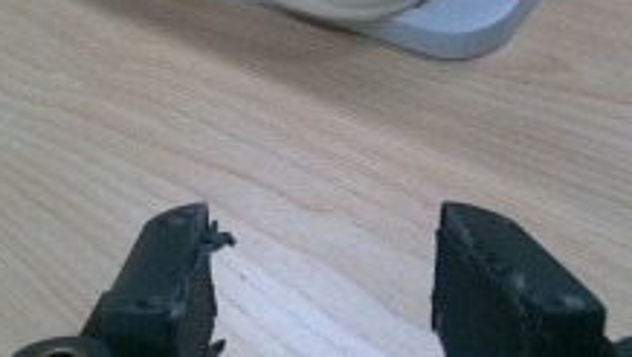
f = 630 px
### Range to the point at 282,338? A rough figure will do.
approximately 7 inches

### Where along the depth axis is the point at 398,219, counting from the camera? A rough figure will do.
approximately 8 inches

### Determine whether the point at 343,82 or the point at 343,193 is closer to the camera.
the point at 343,193

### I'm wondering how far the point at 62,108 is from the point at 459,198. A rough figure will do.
approximately 7 inches

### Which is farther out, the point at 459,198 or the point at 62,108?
the point at 62,108

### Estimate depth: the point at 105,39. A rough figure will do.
approximately 12 inches

